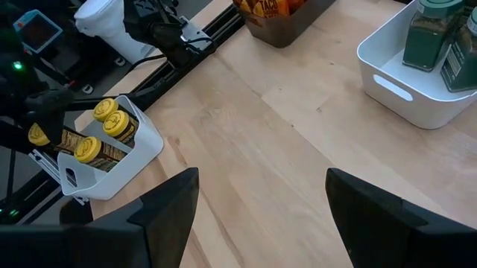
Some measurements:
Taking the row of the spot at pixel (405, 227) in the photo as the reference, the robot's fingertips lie above it.
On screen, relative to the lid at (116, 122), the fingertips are lower.
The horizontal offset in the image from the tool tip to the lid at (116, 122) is 23.3cm to the left.
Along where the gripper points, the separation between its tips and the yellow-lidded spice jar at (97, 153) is 28.9cm.
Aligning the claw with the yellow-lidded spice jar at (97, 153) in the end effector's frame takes 26.2cm to the left and 12.4cm down.
